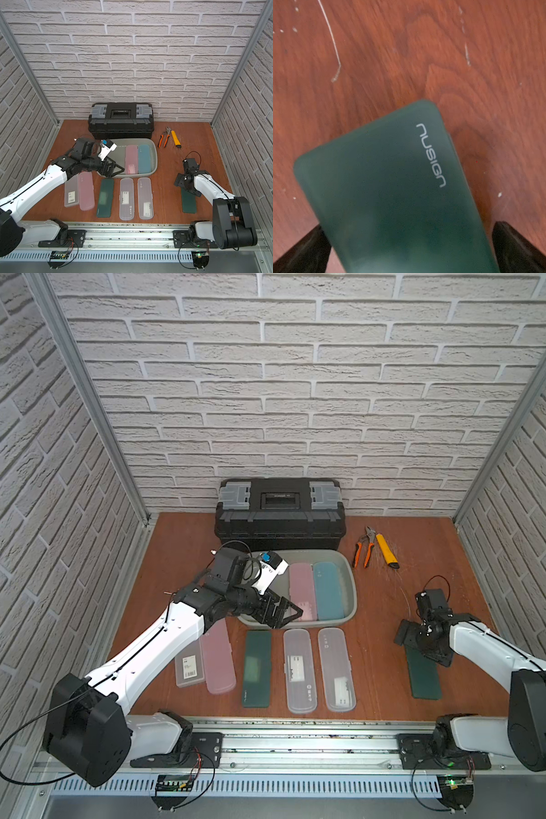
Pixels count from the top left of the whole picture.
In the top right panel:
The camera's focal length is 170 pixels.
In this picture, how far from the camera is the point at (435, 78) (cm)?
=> 9.3 centimeters.
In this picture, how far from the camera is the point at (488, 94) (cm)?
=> 9.3 centimeters.
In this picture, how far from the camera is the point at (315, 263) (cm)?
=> 8.4 centimeters.
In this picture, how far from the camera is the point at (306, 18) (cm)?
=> 9.1 centimeters.
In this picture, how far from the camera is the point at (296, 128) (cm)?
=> 10.0 centimeters.
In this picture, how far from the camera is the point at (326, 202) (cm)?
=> 7.2 centimeters.
